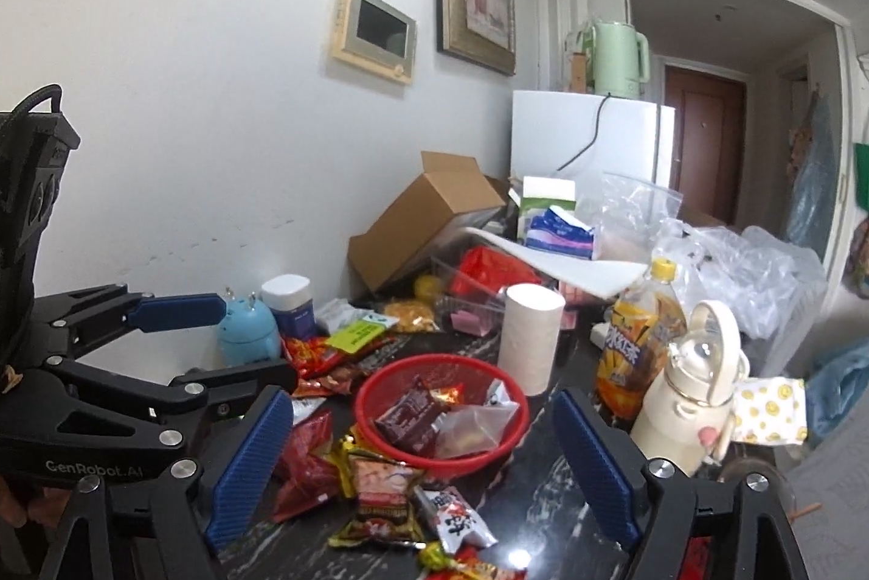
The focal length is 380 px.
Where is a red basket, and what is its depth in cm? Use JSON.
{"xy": [381, 391], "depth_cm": 42.0}
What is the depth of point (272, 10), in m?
0.416
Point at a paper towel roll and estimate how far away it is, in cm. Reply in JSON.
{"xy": [533, 308], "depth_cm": 42.1}
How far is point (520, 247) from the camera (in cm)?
61.6
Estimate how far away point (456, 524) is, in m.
0.271
